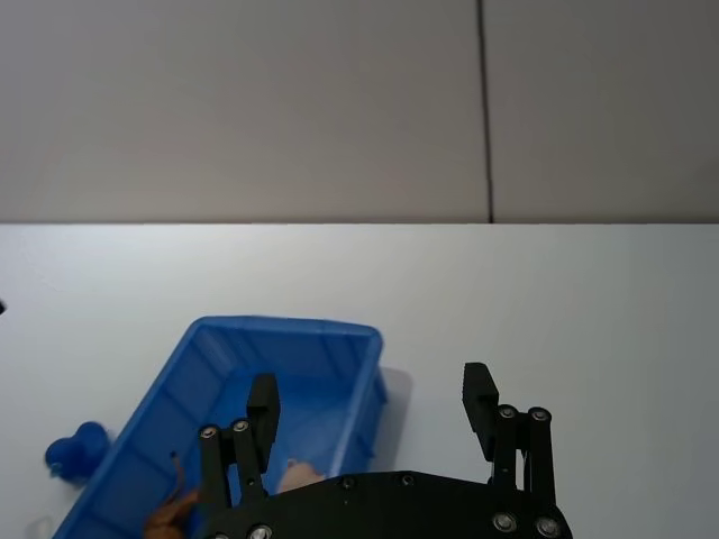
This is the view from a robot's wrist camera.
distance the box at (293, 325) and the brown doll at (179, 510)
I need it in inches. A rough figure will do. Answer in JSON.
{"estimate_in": 6}
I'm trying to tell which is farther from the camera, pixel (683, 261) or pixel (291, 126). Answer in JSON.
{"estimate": "pixel (291, 126)"}
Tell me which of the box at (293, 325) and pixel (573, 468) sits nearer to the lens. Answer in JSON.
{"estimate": "pixel (573, 468)"}
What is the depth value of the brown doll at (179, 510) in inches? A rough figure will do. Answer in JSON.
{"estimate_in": 13}
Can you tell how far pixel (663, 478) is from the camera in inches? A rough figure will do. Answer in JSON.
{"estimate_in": 11}
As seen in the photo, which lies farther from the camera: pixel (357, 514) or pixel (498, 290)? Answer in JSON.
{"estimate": "pixel (498, 290)"}
